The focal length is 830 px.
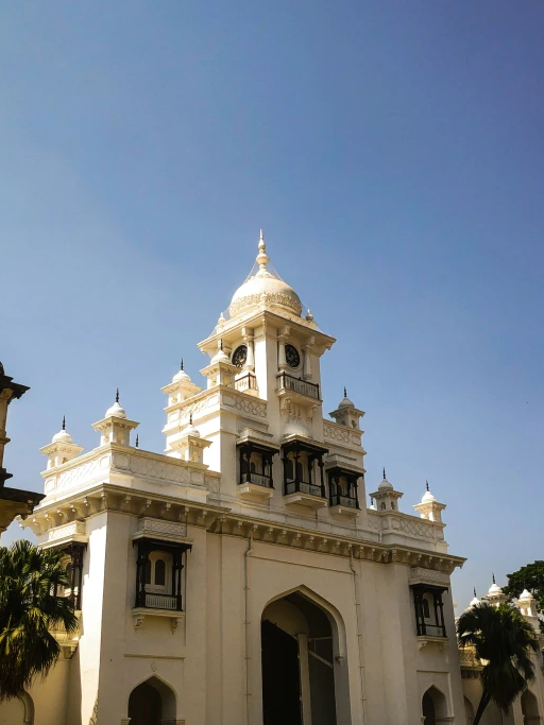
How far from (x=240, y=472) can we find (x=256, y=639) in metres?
5.81

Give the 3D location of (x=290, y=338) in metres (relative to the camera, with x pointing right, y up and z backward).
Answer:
(0.78, 1.02, -34.88)

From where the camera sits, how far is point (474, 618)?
34985 mm

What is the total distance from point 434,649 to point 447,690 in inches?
70.2

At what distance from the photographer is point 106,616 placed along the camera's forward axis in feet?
78.5

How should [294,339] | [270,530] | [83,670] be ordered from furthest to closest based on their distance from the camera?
[294,339] > [270,530] > [83,670]

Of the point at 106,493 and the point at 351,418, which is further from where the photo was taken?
the point at 351,418

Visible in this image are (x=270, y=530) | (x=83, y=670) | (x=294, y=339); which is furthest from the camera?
(x=294, y=339)

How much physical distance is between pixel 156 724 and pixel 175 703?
252 centimetres

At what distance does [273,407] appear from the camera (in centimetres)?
3274

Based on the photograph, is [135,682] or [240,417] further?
[240,417]

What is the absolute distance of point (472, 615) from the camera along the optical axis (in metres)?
35.1

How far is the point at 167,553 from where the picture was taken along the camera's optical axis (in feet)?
85.5

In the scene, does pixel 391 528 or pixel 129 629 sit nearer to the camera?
pixel 129 629

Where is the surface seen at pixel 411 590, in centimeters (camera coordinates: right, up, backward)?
(572, -936, -3389)

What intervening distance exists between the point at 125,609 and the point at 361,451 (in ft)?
45.9

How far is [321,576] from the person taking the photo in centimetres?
3129

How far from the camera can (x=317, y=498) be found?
3135 cm

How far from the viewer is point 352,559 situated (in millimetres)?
32758

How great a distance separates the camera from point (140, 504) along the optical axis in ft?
84.7

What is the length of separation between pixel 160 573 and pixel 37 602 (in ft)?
18.9

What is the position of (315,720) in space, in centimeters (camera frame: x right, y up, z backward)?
(165, -1376, -3176)

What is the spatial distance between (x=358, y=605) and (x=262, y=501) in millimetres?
6099
